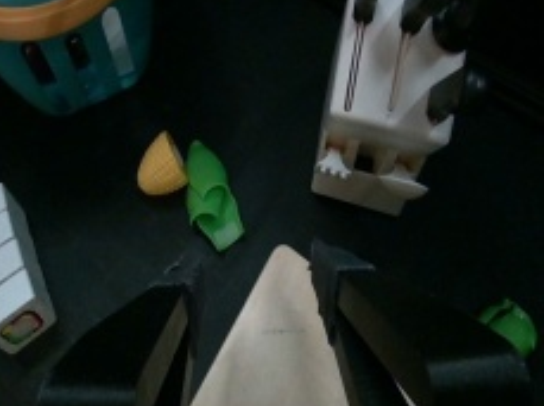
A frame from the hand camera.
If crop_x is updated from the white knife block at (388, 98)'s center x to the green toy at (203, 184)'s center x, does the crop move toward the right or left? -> Left
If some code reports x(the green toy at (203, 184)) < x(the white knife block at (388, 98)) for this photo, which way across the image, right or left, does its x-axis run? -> Right
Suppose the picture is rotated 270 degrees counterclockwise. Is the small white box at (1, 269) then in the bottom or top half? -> Top
